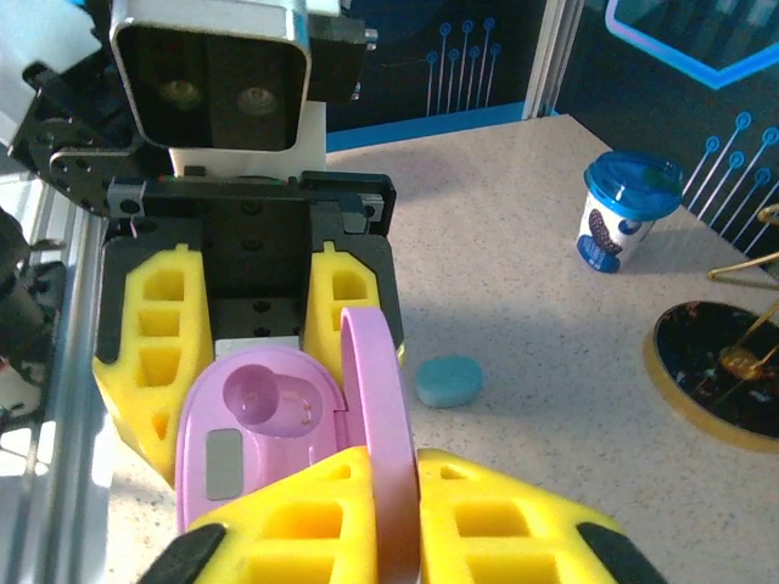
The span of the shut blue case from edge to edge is 2.3 inches.
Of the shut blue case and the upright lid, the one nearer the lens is the upright lid.
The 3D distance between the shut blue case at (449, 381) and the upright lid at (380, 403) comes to 13.0 inches.
